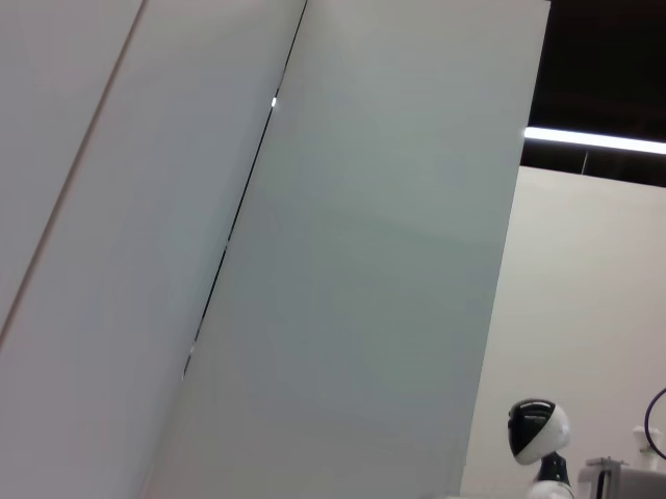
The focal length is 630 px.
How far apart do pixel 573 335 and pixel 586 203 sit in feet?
2.21

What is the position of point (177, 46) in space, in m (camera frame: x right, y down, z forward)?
(-0.158, -0.220, 0.681)

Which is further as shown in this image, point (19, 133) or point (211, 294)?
point (211, 294)

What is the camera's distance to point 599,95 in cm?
383.4

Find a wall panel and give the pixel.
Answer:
[313,261]

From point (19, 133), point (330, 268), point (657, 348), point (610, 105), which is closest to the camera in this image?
point (19, 133)

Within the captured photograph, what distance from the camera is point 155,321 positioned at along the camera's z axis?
0.78m

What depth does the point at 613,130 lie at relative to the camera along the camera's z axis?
4.01 meters

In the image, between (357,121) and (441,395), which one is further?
(357,121)

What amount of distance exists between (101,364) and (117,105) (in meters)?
0.27

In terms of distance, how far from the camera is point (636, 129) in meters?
3.94

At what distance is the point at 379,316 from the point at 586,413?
6.985 feet

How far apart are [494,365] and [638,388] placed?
0.58 meters

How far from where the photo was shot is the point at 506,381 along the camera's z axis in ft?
9.04

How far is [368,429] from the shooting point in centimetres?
83.1

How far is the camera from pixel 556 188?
10.233ft

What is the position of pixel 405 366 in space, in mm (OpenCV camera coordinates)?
(106, 154, 852)

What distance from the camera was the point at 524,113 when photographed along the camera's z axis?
94.6cm
